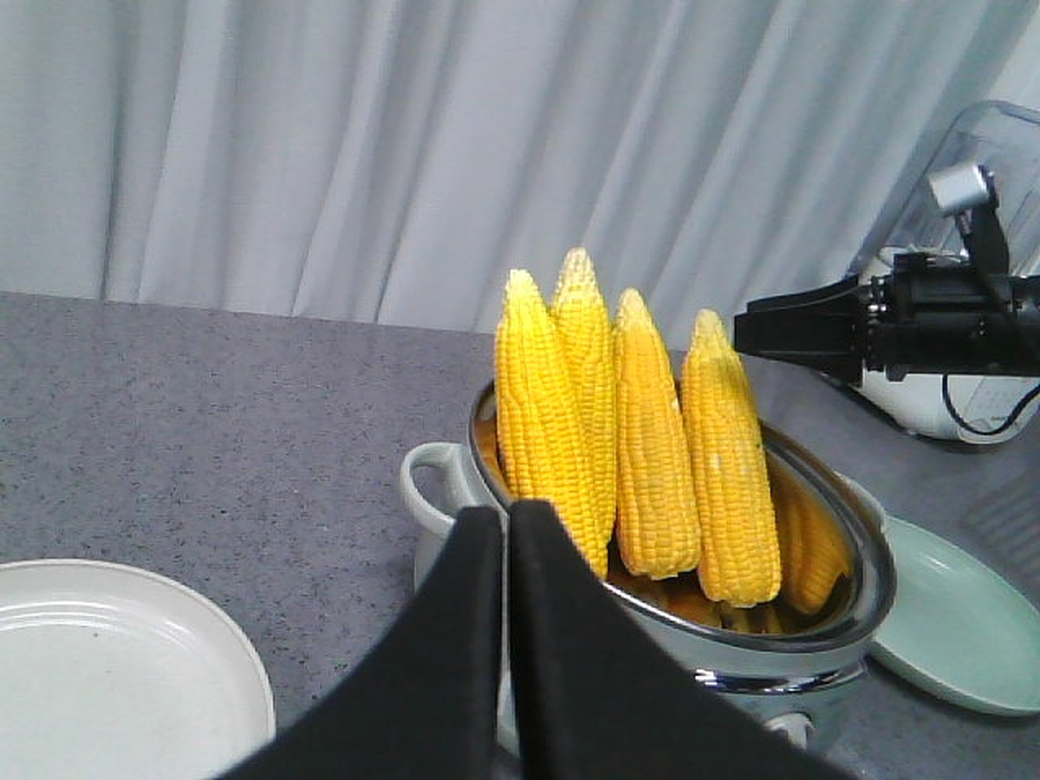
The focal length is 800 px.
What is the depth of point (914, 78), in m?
0.898
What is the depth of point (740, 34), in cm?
78.6
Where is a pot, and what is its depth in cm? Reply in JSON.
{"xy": [785, 658], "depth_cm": 34.7}
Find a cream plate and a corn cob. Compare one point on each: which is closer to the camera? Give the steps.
Cream plate: pixel (959, 634), depth ~ 61.2 cm
Corn cob: pixel (658, 528), depth ~ 46.4 cm
Comparison: 46.4 < 61.2
Answer: corn cob
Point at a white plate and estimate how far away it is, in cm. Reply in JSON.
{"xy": [132, 681], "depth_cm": 38.3}
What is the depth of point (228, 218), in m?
0.700
